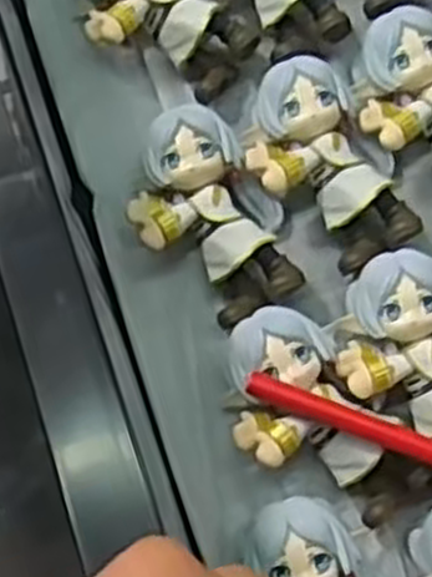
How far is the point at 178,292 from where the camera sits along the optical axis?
289mm

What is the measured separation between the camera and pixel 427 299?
26.2 cm

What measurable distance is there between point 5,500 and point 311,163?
133 millimetres

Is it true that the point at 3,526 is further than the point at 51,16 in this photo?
No

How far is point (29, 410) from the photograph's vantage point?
0.195m

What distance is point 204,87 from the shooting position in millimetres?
300

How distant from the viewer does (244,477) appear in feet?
0.892

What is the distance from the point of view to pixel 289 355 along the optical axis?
25.7 centimetres

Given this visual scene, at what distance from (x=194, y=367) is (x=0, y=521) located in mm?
104

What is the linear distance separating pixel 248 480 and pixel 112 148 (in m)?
0.107

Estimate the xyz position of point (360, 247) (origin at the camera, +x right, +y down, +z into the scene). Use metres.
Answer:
(0.041, -0.012, 0.284)

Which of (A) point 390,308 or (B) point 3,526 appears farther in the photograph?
(A) point 390,308

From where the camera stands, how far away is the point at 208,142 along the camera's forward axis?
275mm

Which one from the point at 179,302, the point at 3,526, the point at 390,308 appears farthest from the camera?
the point at 179,302

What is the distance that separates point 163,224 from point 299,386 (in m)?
0.058

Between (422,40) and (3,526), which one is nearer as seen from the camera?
(3,526)

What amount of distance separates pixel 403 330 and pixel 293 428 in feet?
0.129

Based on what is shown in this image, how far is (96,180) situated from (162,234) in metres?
0.036

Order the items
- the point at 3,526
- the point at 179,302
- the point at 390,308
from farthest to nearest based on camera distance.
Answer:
the point at 179,302 > the point at 390,308 > the point at 3,526

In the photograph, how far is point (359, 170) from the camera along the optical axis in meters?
0.277

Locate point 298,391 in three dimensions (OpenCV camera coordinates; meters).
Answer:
(0.021, 0.026, 0.252)

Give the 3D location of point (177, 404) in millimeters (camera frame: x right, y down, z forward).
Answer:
(-11, 33, 281)

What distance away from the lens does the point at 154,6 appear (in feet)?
0.969
